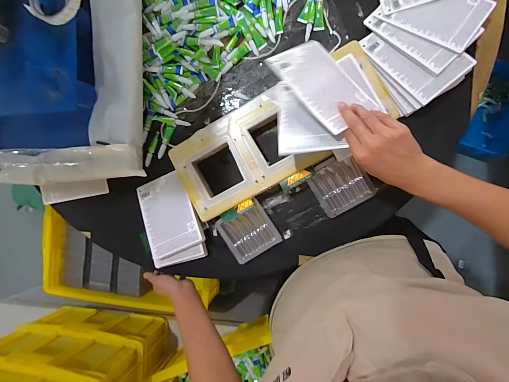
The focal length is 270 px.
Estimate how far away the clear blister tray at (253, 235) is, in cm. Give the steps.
Edges: (221, 215), (250, 260)
True size ~ 11.1 cm
Apparent size = sqrt((250 - 221)**2 + (260 - 215)**2) = 54 px
Distance = focal length * true size / apparent size = 270 * 11.1 / 54 = 55.5 cm
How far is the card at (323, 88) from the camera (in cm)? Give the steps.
Edges: (276, 54), (346, 128)
True size ~ 16.6 cm
Apparent size = sqrt((346 - 276)**2 + (128 - 54)**2) = 102 px
Distance = focal length * true size / apparent size = 270 * 16.6 / 102 = 43.9 cm
